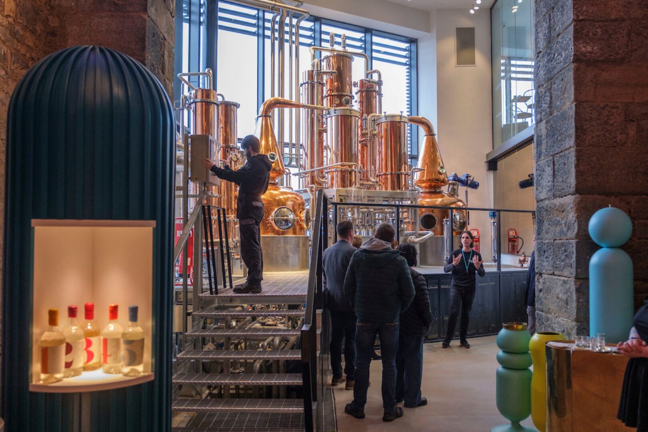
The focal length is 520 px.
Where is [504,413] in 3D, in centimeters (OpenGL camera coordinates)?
(121, -133, -349)

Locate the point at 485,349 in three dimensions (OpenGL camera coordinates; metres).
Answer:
(2.07, -1.71, -6.68)

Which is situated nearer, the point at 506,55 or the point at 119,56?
the point at 119,56

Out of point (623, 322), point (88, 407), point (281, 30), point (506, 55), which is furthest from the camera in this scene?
point (506, 55)

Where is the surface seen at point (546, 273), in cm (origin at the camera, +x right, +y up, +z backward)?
(155, -40, -363)

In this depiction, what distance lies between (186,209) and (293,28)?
1059 centimetres

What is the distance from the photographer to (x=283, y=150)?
38.4 feet

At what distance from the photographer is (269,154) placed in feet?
26.5

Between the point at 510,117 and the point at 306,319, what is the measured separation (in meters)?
12.1

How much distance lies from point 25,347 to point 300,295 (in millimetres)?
2708

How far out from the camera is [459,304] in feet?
22.0

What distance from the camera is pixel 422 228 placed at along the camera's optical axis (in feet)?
32.0

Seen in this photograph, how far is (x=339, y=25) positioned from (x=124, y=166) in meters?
13.7

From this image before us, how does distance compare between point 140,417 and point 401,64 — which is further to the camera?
point 401,64

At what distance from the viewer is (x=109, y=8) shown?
3254 mm

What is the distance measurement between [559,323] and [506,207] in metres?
11.4

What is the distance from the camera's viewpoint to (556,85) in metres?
3.53

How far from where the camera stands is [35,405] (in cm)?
204

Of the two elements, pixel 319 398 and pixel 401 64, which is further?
pixel 401 64

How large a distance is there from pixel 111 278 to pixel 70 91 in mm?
800

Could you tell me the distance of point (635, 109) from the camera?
330cm

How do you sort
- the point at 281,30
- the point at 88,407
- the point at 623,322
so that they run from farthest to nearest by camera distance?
the point at 281,30 > the point at 623,322 > the point at 88,407

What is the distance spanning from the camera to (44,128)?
2.09 m
